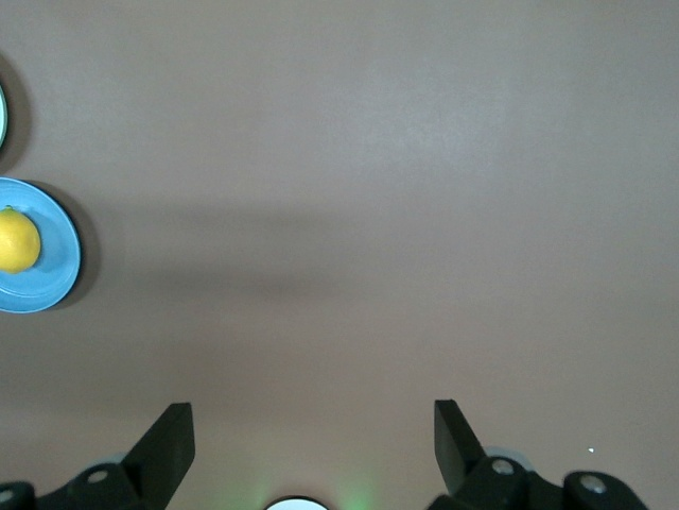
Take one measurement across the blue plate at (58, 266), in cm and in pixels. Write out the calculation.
Physical size ≈ 17.8 cm
Edges: (40, 190), (40, 310)
Size in the image = 310 - 190 = 120 px
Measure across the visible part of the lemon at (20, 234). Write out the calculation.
Physical size ≈ 8.2 cm
Edges: (20, 213), (20, 271)
Size in the image = 271 - 213 = 58 px
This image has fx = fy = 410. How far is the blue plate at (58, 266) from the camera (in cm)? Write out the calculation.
Depth = focal length * physical size / size in the image = 410 * 17.8 / 120 = 60.8 cm
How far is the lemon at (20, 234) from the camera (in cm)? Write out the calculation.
Depth = focal length * physical size / size in the image = 410 * 8.2 / 58 = 58.0 cm
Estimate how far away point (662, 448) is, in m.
0.649
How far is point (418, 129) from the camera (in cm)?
55.3
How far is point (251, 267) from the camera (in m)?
0.604
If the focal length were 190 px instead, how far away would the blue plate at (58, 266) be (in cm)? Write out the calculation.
Depth = focal length * physical size / size in the image = 190 * 17.8 / 120 = 28.2 cm
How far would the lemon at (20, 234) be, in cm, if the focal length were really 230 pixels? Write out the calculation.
Depth = focal length * physical size / size in the image = 230 * 8.2 / 58 = 32.5 cm
